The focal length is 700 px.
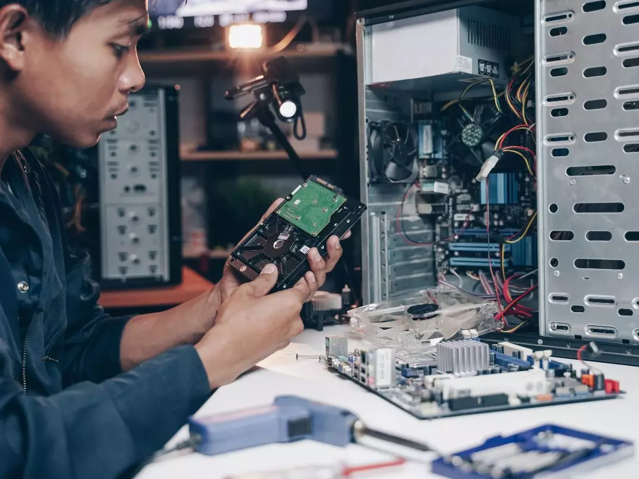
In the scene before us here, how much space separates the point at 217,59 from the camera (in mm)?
3419

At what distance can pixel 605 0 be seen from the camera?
3.33 ft

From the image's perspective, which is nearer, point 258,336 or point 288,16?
point 258,336

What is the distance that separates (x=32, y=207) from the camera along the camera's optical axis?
1080 millimetres

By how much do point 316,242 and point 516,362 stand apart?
1.16 ft

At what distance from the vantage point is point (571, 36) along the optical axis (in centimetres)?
105

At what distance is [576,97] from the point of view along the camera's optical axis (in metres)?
1.05

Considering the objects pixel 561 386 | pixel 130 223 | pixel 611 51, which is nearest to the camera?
pixel 561 386

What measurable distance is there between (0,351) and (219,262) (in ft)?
8.89

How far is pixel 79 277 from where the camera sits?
120 centimetres

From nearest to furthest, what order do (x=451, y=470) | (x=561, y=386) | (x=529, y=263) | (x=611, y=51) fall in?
(x=451, y=470), (x=561, y=386), (x=611, y=51), (x=529, y=263)

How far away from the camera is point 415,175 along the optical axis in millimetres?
1395

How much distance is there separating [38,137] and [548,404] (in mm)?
930

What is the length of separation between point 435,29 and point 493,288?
18.9 inches

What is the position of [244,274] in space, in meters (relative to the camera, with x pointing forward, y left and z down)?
(1.11, 0.12, 0.06)

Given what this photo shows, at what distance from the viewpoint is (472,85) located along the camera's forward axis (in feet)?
4.38

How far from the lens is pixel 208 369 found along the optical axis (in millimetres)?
839

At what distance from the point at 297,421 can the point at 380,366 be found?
0.62 ft

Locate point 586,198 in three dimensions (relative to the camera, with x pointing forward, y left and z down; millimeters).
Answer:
(1041, -398, -61)

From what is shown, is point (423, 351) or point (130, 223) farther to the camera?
point (130, 223)

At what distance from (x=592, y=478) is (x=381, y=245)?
0.78 m

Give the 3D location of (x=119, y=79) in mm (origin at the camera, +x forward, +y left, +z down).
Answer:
(951, 270, -216)
